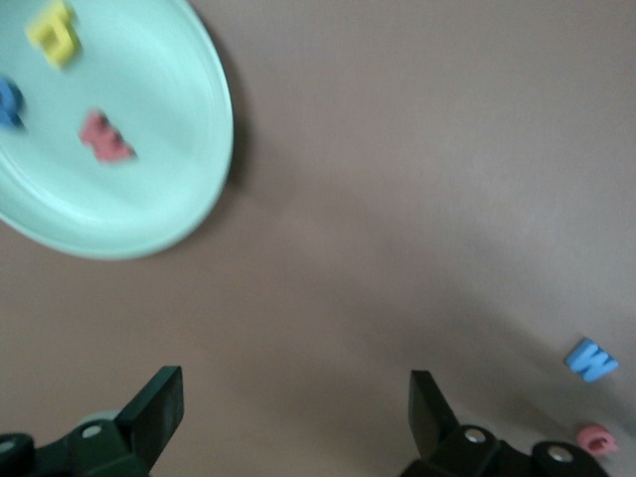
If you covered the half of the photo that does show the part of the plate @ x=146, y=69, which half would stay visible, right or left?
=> Right.
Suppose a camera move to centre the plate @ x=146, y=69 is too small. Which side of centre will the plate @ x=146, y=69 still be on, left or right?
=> Left.
